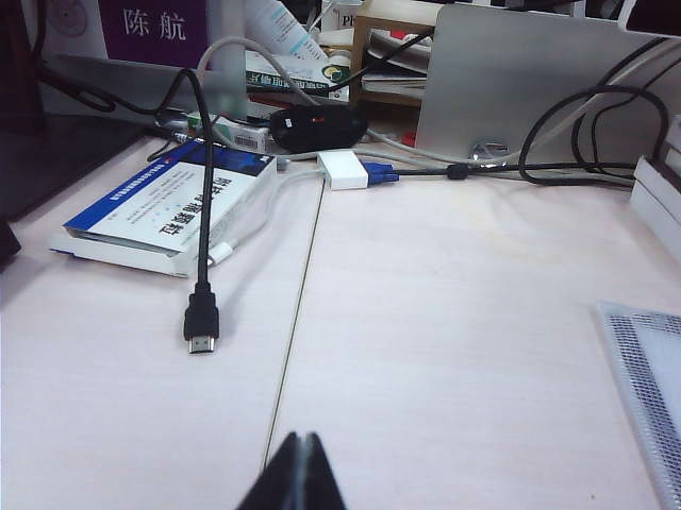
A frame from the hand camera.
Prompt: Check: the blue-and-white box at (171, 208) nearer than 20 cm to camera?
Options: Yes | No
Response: No

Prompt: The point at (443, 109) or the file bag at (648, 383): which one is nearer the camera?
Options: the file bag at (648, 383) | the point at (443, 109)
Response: the file bag at (648, 383)

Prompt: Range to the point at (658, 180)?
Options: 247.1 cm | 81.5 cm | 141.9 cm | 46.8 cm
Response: 46.8 cm

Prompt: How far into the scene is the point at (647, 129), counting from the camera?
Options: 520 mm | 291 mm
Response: 520 mm

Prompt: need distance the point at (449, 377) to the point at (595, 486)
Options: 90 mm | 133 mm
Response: 90 mm

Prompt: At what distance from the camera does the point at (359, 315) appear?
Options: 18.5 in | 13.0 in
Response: 13.0 in

